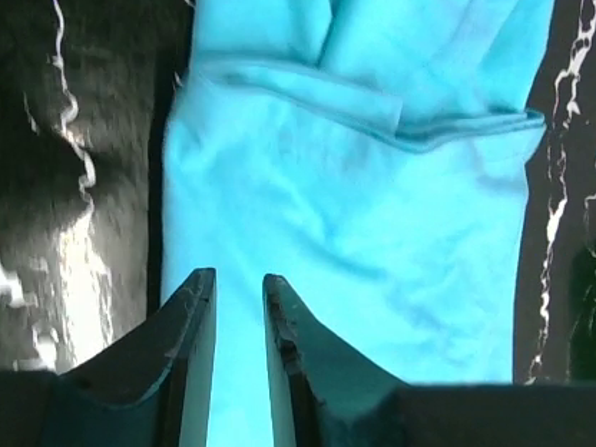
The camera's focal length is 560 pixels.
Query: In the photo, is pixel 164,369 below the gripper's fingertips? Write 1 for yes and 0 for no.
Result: 1.
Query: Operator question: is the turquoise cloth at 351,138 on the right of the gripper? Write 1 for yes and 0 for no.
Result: 1
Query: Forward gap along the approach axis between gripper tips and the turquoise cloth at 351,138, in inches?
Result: About 3.3 inches along the axis.
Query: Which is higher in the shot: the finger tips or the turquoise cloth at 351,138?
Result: In the shot, the turquoise cloth at 351,138 appears higher than the finger tips.
